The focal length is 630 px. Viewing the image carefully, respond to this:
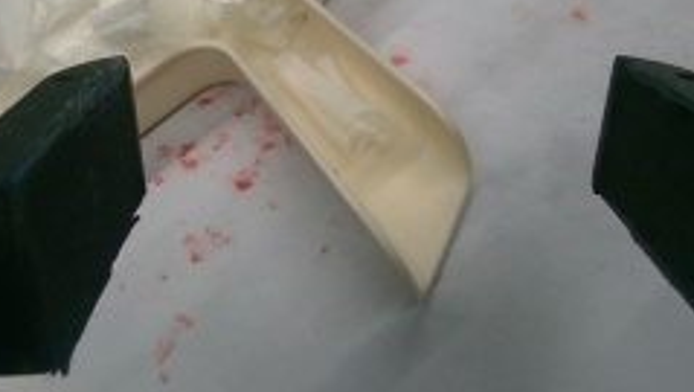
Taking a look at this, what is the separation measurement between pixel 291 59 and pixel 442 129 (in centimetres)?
4.7

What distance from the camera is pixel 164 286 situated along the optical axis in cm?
14.8

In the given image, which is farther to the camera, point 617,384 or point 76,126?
point 617,384

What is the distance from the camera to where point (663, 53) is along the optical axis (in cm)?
14.0

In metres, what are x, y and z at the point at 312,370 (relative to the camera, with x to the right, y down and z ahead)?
(-0.007, 0.035, 0.131)

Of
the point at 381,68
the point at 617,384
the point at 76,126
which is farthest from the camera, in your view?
the point at 381,68

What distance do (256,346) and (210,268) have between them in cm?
2.2

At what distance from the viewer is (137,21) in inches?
5.92

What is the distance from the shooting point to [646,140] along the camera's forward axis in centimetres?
9.1

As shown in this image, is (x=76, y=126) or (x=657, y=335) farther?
(x=657, y=335)

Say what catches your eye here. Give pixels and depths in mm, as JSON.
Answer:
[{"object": "cream dustpan", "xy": [361, 114], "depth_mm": 151}]

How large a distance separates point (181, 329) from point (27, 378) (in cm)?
3.9

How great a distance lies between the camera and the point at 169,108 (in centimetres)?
16.8

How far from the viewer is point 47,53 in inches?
6.39

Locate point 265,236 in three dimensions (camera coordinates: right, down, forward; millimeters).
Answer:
(-19, 9, 147)

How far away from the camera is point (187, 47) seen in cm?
15.4

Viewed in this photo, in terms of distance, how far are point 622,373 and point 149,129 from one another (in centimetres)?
12.7

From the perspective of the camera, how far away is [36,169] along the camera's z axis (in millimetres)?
72
